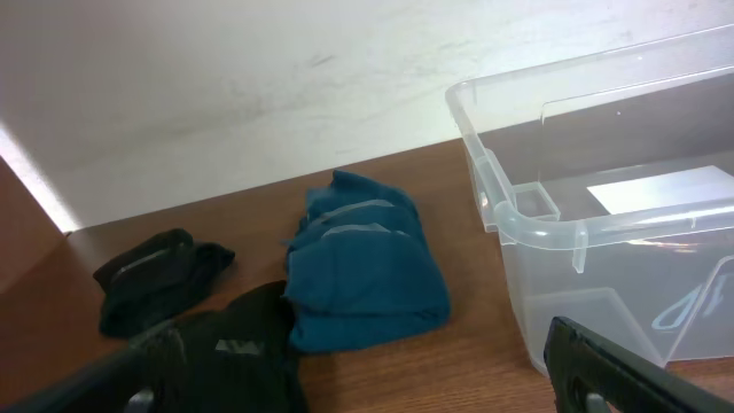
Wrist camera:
If you read the photo like a line of English text, does the garment @ (156, 279) come before or after the middle? before
Which vertical line of a 3x3 composition grid lies closer to the container @ (598, 131): right or left? right
